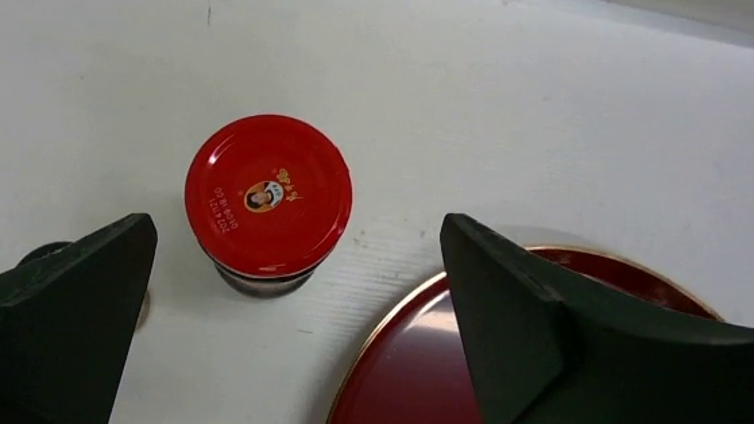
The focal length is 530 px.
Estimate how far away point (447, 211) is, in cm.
35.2
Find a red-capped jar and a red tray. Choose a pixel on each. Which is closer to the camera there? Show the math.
Red-capped jar: pixel (266, 187), depth ≈ 20.7 cm
Red tray: pixel (405, 420), depth ≈ 30.6 cm
Compare the depths: 20.7 < 30.6
Closer to the camera: red-capped jar
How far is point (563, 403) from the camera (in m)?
0.079
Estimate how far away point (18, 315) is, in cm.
8.2
